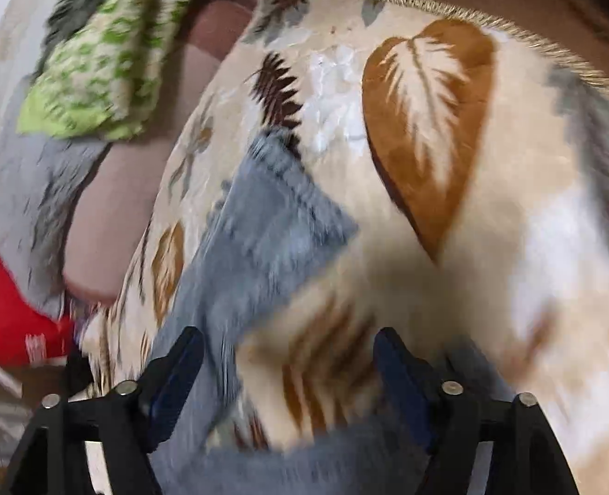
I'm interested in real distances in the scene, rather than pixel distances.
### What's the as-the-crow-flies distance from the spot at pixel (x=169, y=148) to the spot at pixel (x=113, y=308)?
17.3 inches

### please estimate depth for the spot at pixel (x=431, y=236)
The spot at pixel (x=431, y=236) sits about 5.6 inches away.

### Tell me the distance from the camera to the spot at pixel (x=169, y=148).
About 18.3 inches from the camera.

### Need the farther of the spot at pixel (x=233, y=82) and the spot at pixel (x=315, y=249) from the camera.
I think the spot at pixel (x=233, y=82).

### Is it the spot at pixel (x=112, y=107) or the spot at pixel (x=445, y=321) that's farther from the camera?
The spot at pixel (x=112, y=107) is more distant.

